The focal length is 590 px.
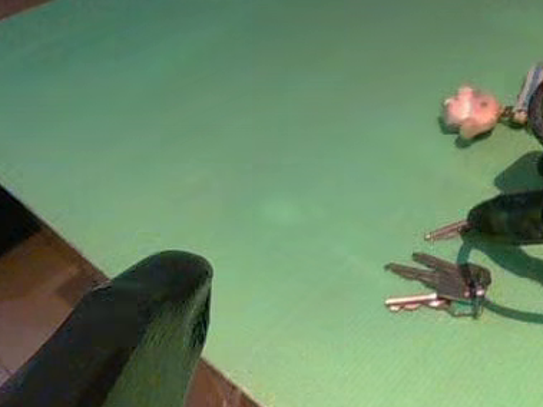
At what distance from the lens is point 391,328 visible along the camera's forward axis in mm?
277

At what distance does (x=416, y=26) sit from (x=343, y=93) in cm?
11.7

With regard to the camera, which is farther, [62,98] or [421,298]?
[62,98]

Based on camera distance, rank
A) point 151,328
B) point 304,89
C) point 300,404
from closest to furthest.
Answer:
1. point 151,328
2. point 300,404
3. point 304,89

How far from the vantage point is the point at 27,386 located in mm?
63

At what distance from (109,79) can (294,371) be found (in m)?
0.305

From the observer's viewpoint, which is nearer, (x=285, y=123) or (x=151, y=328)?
(x=151, y=328)

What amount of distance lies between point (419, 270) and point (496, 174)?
9.3 cm

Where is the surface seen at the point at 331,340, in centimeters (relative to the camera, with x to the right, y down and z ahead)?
(2.9, 6.6, 27.7)

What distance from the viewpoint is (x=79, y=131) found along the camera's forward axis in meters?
0.431

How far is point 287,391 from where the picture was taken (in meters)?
0.261

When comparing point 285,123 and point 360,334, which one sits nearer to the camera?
point 360,334

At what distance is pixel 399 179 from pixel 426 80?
4.39 inches

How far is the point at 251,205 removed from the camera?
1.157ft

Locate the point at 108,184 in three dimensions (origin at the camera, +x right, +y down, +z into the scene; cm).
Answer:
(-10.1, -1.1, 38.3)

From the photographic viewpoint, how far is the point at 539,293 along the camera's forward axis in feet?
0.917

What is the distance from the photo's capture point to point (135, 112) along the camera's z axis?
1.445 feet

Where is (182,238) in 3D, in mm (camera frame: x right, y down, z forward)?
(-49, 21, 339)

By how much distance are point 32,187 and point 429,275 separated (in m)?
0.254

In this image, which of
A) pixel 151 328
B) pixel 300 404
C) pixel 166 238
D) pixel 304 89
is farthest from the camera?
pixel 304 89

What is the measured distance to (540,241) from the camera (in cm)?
27.0

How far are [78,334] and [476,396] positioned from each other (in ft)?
0.722

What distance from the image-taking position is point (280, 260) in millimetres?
319
